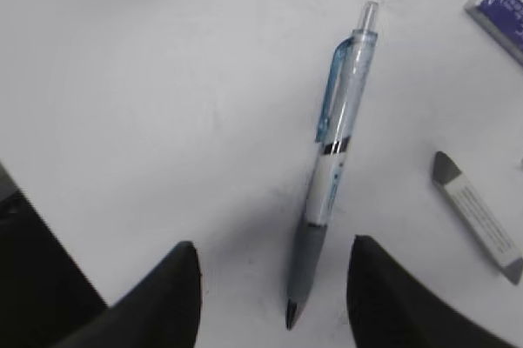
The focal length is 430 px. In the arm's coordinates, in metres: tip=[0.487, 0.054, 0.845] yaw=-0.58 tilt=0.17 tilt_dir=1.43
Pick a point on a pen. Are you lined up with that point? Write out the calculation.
Pen: pixel (331, 160)
Spot straight below the gripper: (284, 200)
Gap right in the image ≈ 0.019 m
Gap up in the image ≈ 0.020 m
Image right, in the arm's axes = (cos(yaw), sin(yaw)) = (cos(-0.58), sin(-0.58)) = (0.836, -0.548)
Image up, in the arm's axes = (-sin(yaw), cos(yaw)) = (0.548, 0.836)
Move = gap right · image right + gap up · image up = 0.019 · (0.836, -0.548) + 0.020 · (0.548, 0.836) = (0.027, 0.006) m
Goal = tip + move = (0.487, 0.054) + (0.027, 0.006) = (0.514, 0.060) m
Distance to move = √(0.027² + 0.006²) = 0.028 m
Lined up (within 0.02 m)? 0.028 ≥ 0.02, so no
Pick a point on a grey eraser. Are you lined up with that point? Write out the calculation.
Grey eraser: pixel (478, 218)
Spot straight below the gripper: (284, 200)
Gap right in the image ≈ 0.082 m
Gap up in the image ≈ -0.006 m
Image right, in the arm's axes = (cos(yaw), sin(yaw)) = (cos(-0.58), sin(-0.58)) = (0.836, -0.548)
Image up, in the arm's axes = (-sin(yaw), cos(yaw)) = (0.548, 0.836)
Move = gap right · image right + gap up · image up = 0.082 · (0.836, -0.548) + (-0.006) · (0.548, 0.836) = (0.065, -0.050) m
Goal = tip + move = (0.487, 0.054) + (0.065, -0.050) = (0.552, 0.004) m
Distance to move = √(0.065² + (-0.050)²) = 0.082 m
Lined up (within 0.02 m)? 0.082 ≥ 0.02, so no
